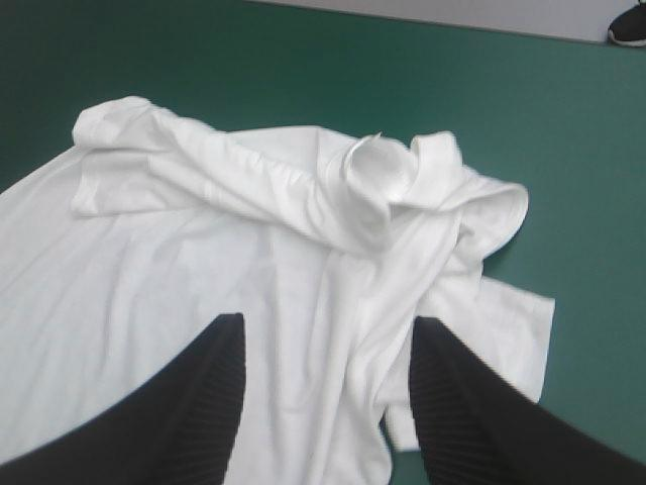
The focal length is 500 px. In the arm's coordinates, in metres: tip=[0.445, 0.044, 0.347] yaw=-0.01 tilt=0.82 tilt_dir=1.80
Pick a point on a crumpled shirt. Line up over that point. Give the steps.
Crumpled shirt: at (302, 232)
Going straight down, the gripper lands at: (410, 417)
Offset right in the picture ≈ -0.084 m
Offset up in the picture ≈ 0.149 m
Picture right, in the arm's axes = (cos(yaw), sin(yaw)) = (cos(-0.01), sin(-0.01)) = (1.000, -0.010)
Picture up, in the arm's axes = (-sin(yaw), cos(yaw)) = (0.010, 1.000)
Move = offset right × picture right + offset up × picture up = -0.084 × (1.000, -0.010) + 0.149 × (0.010, 1.000) = (-0.083, 0.150) m
Target = tip + move = (0.445, 0.044) + (-0.083, 0.150) = (0.362, 0.194) m
Length of the move = √((-0.083)² + 0.150²) = 0.171 m
Lined up before the move (within 0.02 m)? 0.171 ≥ 0.02, so no
